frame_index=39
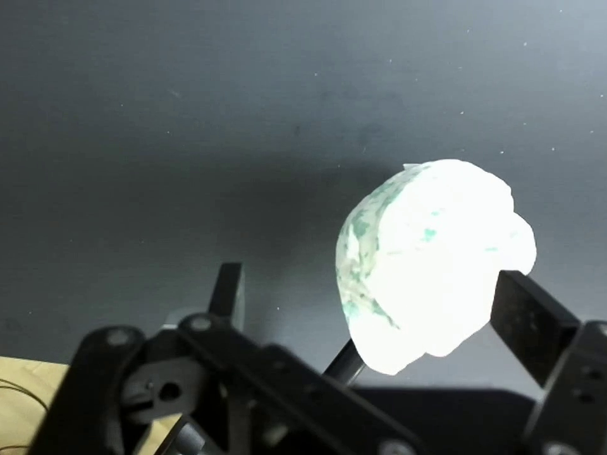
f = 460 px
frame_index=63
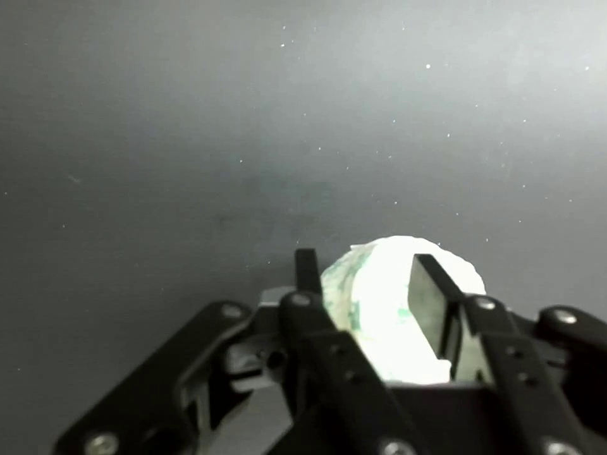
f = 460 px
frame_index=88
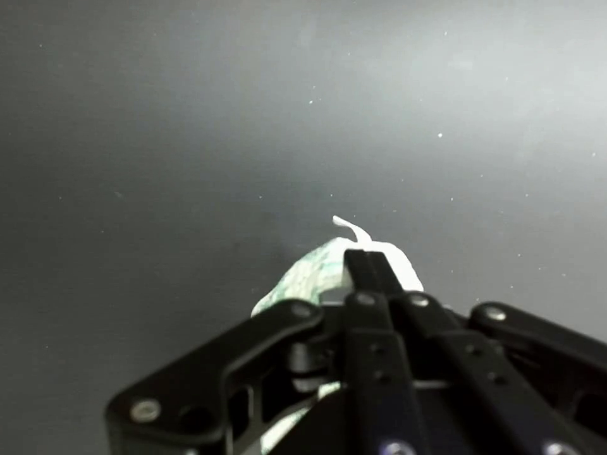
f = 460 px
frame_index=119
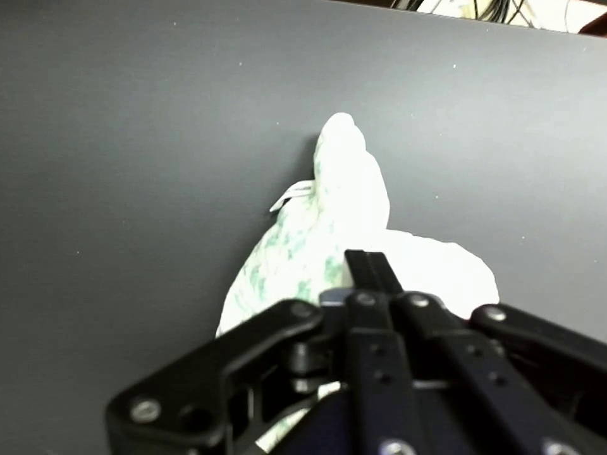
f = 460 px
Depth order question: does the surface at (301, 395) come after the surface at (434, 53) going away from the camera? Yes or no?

No

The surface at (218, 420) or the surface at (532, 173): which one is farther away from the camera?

The surface at (532, 173)

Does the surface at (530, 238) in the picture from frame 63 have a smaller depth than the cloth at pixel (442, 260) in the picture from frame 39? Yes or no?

No

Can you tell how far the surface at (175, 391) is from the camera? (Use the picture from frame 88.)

3.5 inches

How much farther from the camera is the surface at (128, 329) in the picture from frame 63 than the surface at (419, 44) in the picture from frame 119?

2.1 inches

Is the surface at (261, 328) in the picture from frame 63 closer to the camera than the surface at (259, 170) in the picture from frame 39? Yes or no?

Yes

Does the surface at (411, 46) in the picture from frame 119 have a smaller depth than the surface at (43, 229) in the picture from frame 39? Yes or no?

Yes

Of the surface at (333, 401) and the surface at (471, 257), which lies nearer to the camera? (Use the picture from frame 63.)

The surface at (333, 401)

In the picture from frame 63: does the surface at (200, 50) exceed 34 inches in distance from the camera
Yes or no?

No

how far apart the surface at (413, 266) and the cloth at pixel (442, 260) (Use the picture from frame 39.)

0.7 inches

